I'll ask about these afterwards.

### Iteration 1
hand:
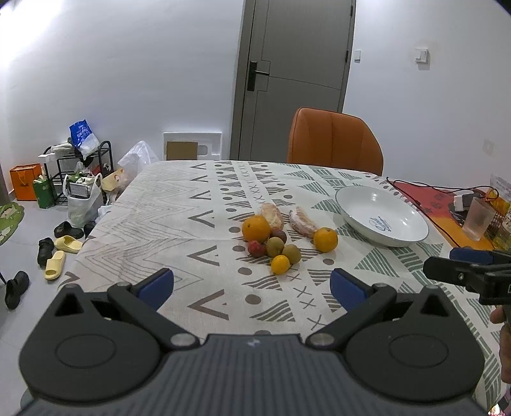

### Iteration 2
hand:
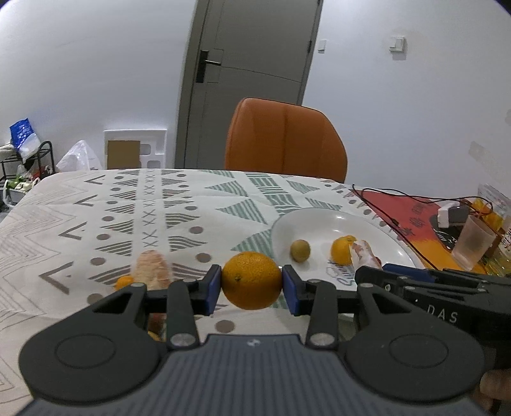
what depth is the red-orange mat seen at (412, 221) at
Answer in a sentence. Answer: The camera is 0.50 m from the red-orange mat seen at (412, 221).
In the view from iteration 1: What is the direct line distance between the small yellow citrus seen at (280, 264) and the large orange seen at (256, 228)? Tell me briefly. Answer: 0.07 m or so.
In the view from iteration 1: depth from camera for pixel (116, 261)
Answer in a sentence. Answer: It's about 0.28 m away.
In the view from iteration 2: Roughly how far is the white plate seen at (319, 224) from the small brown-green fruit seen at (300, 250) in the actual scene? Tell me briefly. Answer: About 0.07 m apart.
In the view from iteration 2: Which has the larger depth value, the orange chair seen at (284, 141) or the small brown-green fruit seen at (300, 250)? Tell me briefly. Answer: the orange chair
